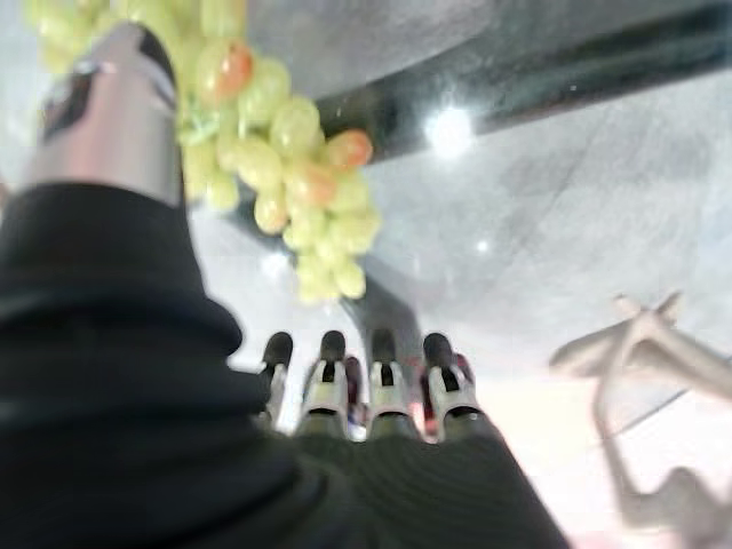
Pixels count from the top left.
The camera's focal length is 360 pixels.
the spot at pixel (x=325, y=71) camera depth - 214 millimeters
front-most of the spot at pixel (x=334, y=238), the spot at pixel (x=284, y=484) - The spot at pixel (x=284, y=484)
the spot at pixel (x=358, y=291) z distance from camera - 287 millimeters
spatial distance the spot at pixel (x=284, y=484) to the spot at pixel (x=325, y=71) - 215 millimeters
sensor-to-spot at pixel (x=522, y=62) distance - 199 millimeters
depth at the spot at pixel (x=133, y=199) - 55 millimeters
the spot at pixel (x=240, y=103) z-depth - 182 millimeters
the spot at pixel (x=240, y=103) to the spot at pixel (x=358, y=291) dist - 160 millimeters
